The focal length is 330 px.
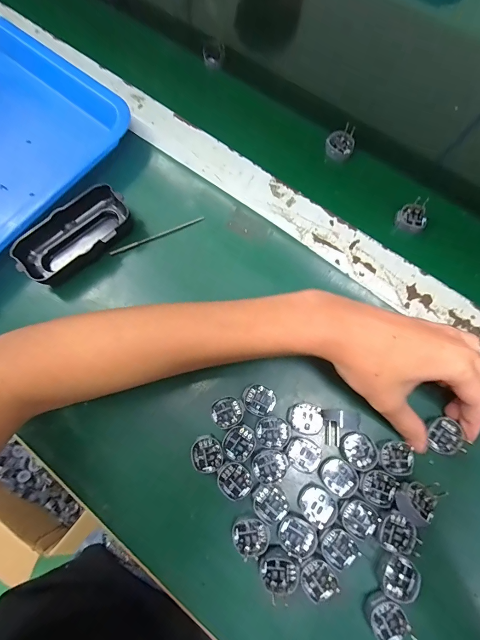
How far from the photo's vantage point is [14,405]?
0.729 feet

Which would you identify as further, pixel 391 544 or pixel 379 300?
pixel 379 300

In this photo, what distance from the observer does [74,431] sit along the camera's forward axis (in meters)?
0.28

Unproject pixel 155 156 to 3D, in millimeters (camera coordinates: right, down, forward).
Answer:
(-90, -175, 355)

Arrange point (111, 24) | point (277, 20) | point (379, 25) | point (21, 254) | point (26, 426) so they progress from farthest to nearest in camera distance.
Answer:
point (277, 20), point (379, 25), point (111, 24), point (21, 254), point (26, 426)

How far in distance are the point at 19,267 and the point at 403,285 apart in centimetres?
34.8

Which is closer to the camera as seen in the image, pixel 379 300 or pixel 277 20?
pixel 379 300

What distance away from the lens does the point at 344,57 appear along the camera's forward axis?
0.86 meters

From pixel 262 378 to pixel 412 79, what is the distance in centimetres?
98.7

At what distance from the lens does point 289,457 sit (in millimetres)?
268

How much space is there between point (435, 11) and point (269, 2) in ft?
1.69

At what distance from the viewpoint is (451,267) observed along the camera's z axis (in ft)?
1.18

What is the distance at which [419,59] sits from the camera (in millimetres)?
835

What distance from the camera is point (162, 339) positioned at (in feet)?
0.75

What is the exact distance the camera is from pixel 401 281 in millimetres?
309

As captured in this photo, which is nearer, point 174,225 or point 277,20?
point 174,225

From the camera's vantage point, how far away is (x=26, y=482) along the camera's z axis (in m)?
0.81

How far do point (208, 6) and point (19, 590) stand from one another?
5.456 feet

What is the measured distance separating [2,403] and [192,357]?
0.415 ft

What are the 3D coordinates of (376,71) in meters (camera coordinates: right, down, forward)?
(0.351, -0.639, 0.857)

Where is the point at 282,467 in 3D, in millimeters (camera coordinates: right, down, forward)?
(34, 118, 266)

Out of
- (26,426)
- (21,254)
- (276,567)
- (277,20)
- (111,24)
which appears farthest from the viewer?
(277,20)

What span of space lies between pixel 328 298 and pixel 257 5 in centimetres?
122.3
